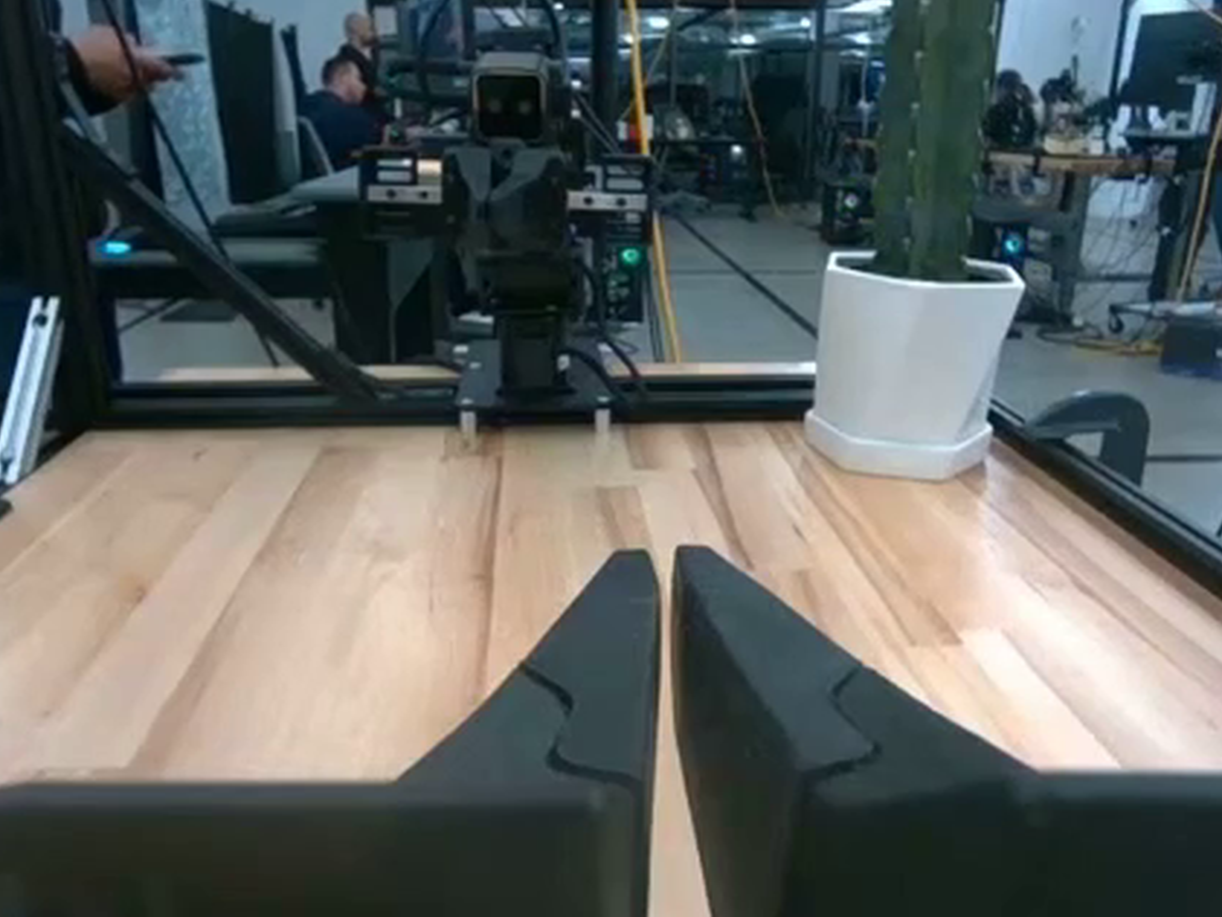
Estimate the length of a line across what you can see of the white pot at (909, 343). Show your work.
True span ≈ 13.6 cm
Edge pixels: (898, 474), (924, 281)
Apparent span = √((924 - 898)² + (474 - 281)²) = 195 px
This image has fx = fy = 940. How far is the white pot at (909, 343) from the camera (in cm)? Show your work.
Depth = focal length · true span / apparent span = 940 · 13.6 / 195 = 65.6 cm
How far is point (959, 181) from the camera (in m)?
0.626
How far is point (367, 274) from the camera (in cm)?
123.6
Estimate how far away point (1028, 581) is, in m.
0.514
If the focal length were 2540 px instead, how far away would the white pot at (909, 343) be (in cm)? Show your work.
Depth = focal length · true span / apparent span = 2540 · 13.6 / 195 = 177.1 cm
